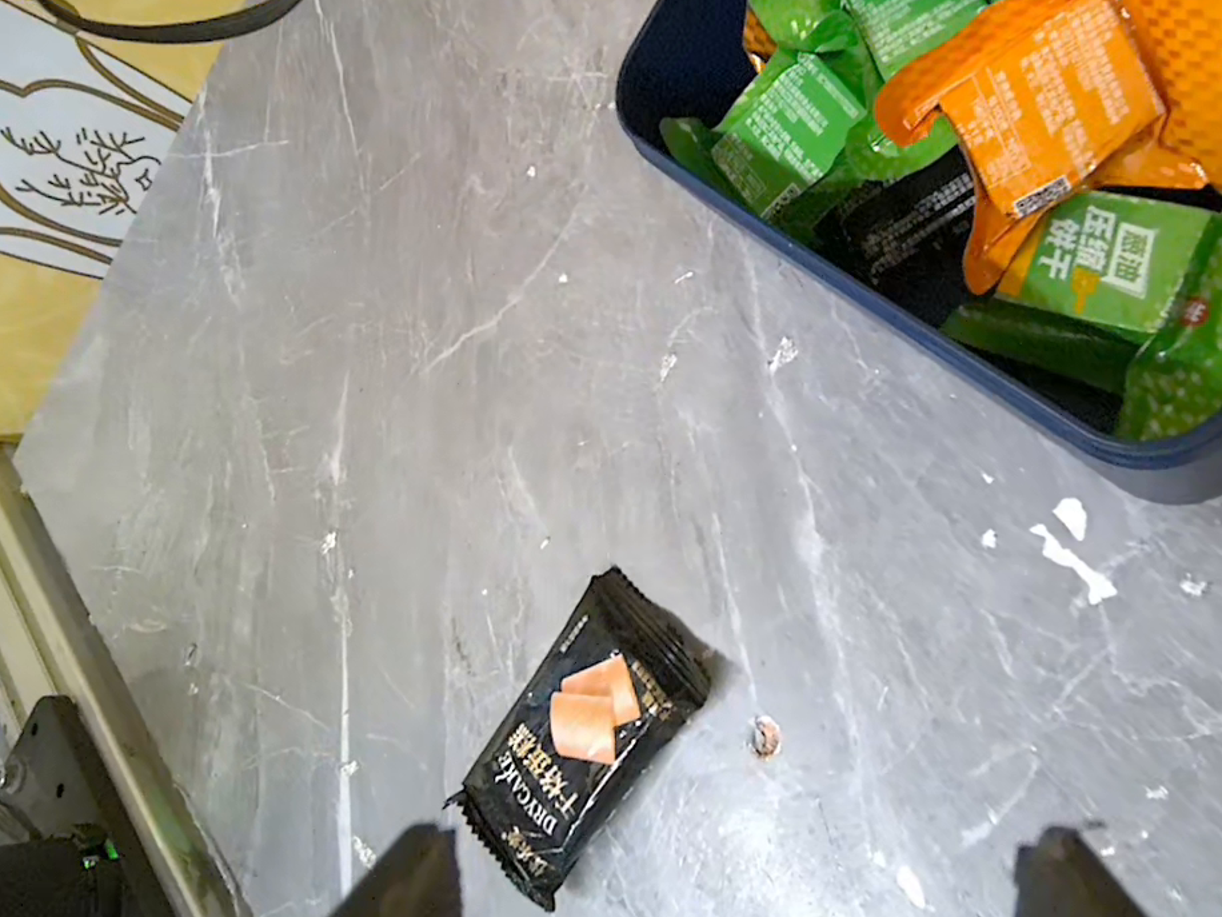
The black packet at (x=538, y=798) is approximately 1.8 inches in width.
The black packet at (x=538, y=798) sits 10.5 inches from the camera.
